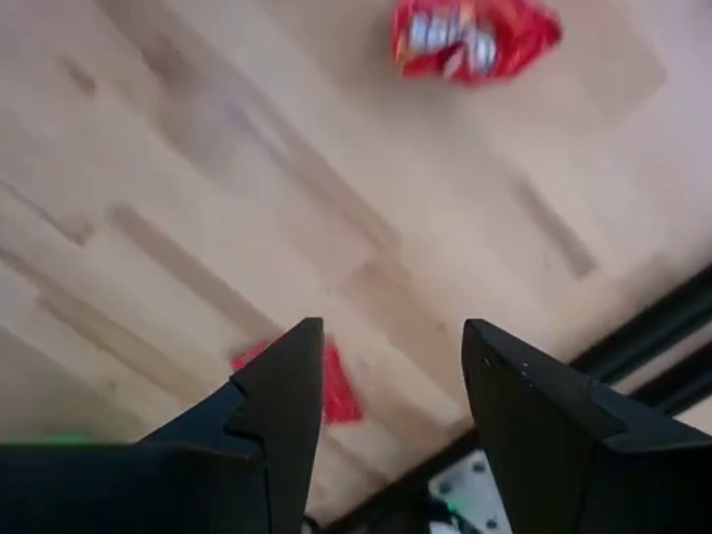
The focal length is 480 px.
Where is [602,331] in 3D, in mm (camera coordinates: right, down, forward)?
(164, 43, 318)

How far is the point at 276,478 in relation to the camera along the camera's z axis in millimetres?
63

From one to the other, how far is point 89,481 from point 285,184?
0.253 meters

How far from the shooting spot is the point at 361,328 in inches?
12.50

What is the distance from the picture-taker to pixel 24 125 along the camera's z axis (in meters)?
0.264

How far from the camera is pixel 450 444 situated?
0.360 m

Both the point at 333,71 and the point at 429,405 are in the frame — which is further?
the point at 429,405

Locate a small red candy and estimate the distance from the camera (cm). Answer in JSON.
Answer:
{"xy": [340, 392], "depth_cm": 33.4}

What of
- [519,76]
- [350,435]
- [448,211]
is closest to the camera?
[519,76]

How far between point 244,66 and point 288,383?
0.722 ft

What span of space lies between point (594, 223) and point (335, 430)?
8.87 inches

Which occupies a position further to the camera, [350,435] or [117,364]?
[350,435]

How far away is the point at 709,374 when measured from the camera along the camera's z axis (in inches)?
12.19

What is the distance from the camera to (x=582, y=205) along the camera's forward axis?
28.1cm

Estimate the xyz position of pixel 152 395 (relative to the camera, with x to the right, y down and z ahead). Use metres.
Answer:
(-0.144, 0.090, 0.341)

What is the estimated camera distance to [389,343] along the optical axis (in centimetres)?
32.3

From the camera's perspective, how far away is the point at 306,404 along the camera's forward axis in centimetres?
8.2

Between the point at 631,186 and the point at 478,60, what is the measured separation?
0.122 meters
